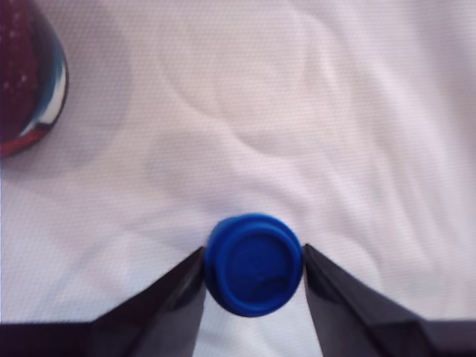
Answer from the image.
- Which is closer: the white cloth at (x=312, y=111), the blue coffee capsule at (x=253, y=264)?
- the blue coffee capsule
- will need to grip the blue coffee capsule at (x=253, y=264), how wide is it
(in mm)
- ~32 mm
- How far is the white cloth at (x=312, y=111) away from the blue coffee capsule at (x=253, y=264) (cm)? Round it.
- ~10 cm
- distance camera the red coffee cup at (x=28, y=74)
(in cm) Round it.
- ~10 cm
